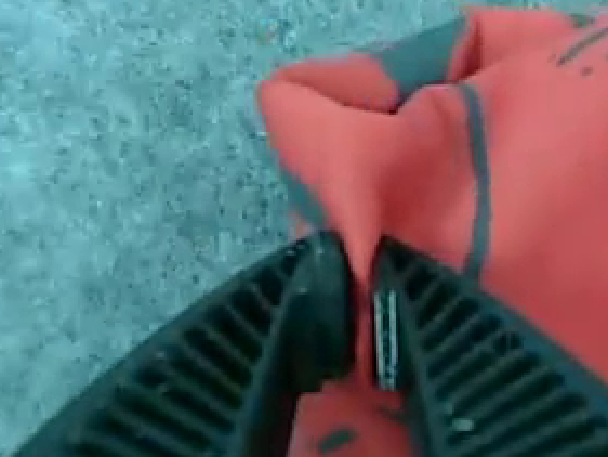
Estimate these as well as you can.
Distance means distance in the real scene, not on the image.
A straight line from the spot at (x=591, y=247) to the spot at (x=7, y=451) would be nine centimetres long.
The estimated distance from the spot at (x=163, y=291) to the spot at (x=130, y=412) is six centimetres.
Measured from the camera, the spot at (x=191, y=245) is sixteen centimetres away.
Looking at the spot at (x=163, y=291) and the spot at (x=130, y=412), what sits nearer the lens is the spot at (x=130, y=412).
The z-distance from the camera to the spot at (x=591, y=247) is fourteen centimetres.
